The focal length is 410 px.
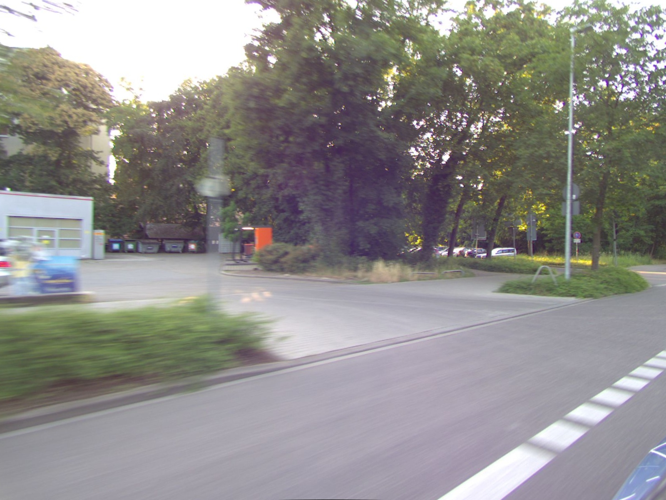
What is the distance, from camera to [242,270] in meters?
19.1

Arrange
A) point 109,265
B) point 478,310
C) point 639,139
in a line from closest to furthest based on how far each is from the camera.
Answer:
point 478,310
point 639,139
point 109,265

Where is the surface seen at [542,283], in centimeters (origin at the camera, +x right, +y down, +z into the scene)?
(678, 104, 1340)

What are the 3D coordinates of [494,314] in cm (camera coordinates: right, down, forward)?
(356, 137, 913)

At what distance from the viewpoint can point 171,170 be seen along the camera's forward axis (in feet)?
138

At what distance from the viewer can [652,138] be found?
44.2 feet

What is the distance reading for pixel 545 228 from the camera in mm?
52828

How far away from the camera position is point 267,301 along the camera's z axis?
991 centimetres

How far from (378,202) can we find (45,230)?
2209 centimetres

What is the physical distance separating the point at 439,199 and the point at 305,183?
8.67 metres

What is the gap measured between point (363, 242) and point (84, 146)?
4423 cm

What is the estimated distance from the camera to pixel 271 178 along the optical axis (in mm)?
29475

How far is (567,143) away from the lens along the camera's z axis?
1459cm

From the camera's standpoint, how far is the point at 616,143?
1263 centimetres

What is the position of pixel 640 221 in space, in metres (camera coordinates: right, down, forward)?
(35.67, -3.25, 48.03)

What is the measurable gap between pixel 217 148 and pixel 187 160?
44.8 meters

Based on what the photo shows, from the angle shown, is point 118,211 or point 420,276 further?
point 118,211

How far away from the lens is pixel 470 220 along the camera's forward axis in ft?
104

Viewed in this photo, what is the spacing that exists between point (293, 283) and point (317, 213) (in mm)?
4535

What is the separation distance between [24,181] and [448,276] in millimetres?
51051

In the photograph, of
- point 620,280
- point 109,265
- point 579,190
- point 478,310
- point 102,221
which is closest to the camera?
point 478,310

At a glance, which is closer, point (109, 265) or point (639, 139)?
point (639, 139)

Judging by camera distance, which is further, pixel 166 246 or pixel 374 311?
pixel 166 246
